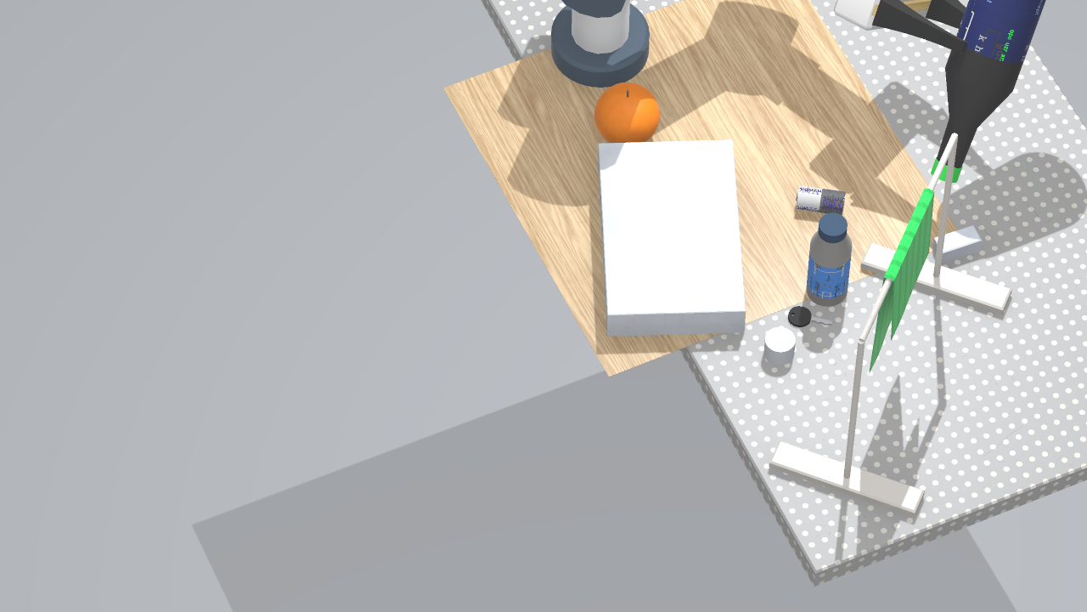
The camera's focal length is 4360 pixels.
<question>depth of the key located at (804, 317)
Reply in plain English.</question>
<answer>The camera is separated from the key located at (804, 317) by 4.6 meters.</answer>
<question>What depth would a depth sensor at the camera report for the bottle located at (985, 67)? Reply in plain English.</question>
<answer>The bottle located at (985, 67) appears at a camera distance of 4.6 meters.</answer>
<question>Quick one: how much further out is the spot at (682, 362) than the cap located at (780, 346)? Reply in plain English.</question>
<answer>The camera's distance to the spot at (682, 362) is greater than its distance to the cap located at (780, 346) by 1.2 meters.</answer>
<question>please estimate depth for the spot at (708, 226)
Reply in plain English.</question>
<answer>The spot at (708, 226) sits 4.6 meters from the camera.</answer>
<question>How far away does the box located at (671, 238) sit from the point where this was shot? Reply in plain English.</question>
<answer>The box located at (671, 238) has a depth from the camera of 4.6 meters.</answer>
